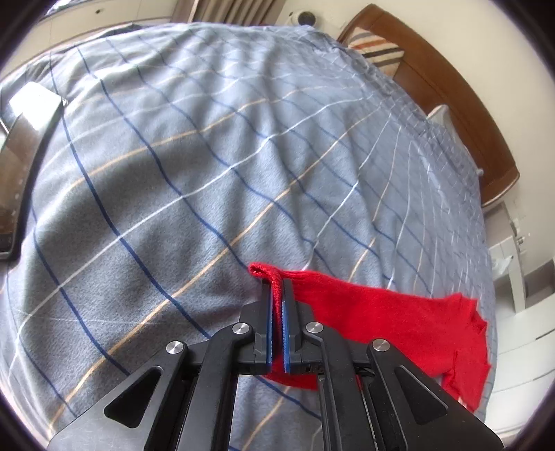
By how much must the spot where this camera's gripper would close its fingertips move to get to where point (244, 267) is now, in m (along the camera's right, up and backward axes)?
(-0.019, 0.011, -0.005)

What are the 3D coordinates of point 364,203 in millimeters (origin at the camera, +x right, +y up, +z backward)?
(97, 29, -217)

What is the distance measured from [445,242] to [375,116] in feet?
1.17

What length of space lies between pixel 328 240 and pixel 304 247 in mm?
33

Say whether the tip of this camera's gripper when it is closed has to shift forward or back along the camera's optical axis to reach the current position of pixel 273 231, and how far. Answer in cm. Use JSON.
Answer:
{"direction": "forward", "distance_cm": 2.4}

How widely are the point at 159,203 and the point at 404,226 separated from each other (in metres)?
0.28

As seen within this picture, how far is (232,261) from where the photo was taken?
0.435 feet

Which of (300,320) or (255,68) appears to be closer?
(300,320)

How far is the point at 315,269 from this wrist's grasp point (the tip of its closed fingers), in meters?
0.04

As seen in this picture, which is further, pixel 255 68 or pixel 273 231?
pixel 255 68

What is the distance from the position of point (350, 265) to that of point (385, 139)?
0.36 metres

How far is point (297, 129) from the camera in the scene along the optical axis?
0.23 m

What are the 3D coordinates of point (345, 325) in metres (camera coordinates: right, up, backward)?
(0.052, -0.069, -0.139)

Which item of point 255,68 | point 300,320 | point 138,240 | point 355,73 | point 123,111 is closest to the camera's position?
point 300,320

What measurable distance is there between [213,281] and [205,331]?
0.100 feet

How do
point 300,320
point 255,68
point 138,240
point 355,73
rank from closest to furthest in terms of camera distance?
point 300,320, point 138,240, point 255,68, point 355,73

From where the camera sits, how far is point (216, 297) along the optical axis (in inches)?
4.67

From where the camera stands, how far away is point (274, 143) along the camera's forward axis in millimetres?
193

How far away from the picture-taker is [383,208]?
247 millimetres

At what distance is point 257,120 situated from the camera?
197 millimetres

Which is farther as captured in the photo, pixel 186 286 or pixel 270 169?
pixel 270 169

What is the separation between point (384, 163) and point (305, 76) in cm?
22.3

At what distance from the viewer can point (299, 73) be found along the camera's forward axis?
1.094ft

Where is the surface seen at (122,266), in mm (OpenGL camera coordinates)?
(-85, -20, -97)

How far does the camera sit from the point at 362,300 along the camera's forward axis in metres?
0.15

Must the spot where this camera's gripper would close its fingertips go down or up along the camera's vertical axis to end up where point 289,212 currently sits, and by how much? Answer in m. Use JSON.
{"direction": "up", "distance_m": 0.049}

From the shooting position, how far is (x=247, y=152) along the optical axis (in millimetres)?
177
